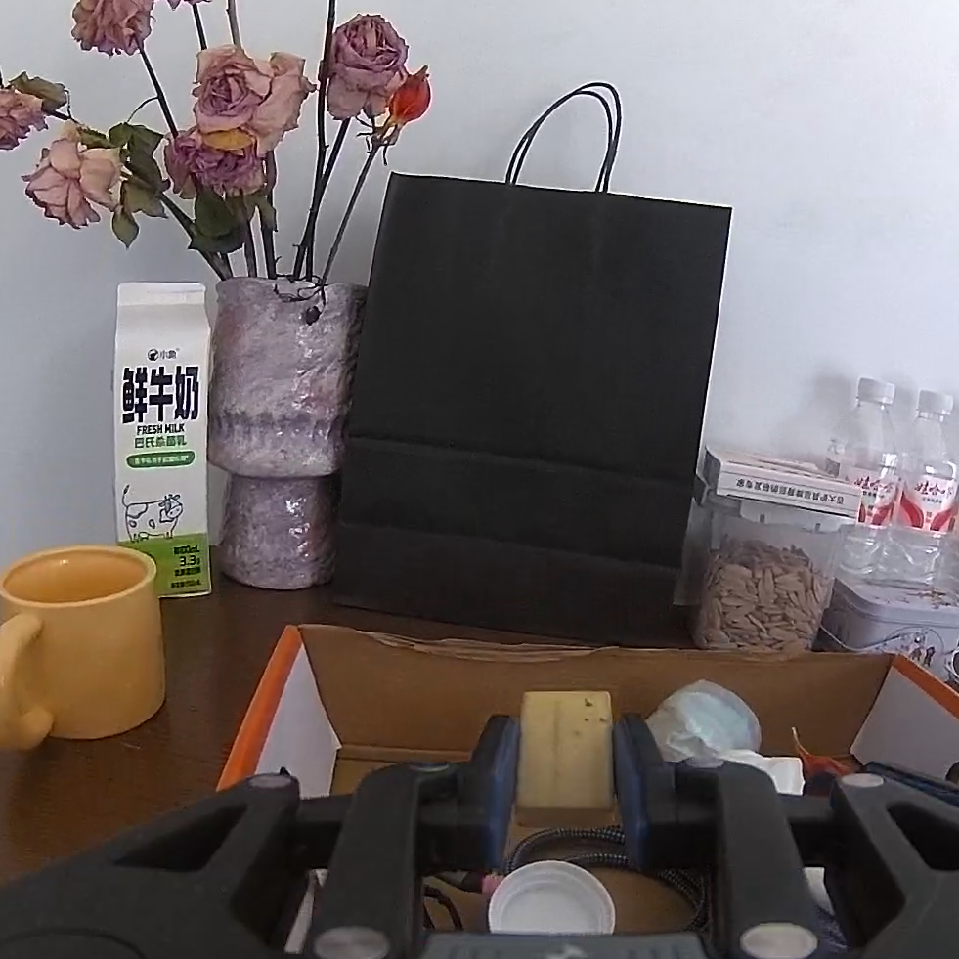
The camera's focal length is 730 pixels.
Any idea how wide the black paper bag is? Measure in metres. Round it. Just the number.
0.25

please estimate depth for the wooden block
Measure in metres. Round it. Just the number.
0.13

